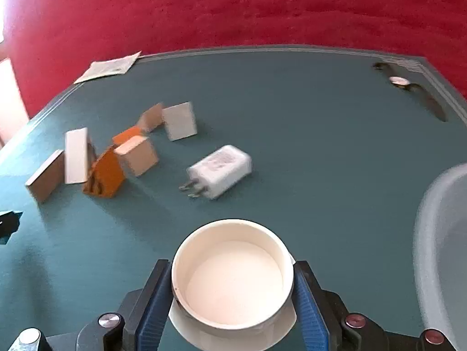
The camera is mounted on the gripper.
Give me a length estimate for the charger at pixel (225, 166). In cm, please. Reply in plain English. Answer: 6.1 centimetres end to end.
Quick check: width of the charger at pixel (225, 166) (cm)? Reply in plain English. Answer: I'd estimate 3.3 centimetres.
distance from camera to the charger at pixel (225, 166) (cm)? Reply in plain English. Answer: It's roughly 22.6 centimetres from the lens.
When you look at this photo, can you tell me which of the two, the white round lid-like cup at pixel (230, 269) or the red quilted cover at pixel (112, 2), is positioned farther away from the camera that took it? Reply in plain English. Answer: The red quilted cover.
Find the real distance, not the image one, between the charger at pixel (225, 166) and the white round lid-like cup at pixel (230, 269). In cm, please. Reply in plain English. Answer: I'd say 11.7 centimetres.
